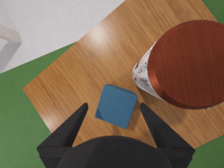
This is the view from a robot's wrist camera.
Relative to the camera, is the spot at pixel (x=101, y=100) nearer than the spot at pixel (x=27, y=24)?
Answer: Yep.
Compute the depth of the spot at pixel (x=151, y=12) in camera coordinates.
Answer: 16.9 cm.
In this picture, how far from the camera is the can at (x=185, y=66)?
Answer: 5.8 cm.
which one closer to camera, the spot at pixel (x=111, y=39) or the block at (x=116, y=105)?
Answer: The block at (x=116, y=105).
camera to the spot at pixel (x=221, y=146) distance pls
Answer: 16.8 cm.
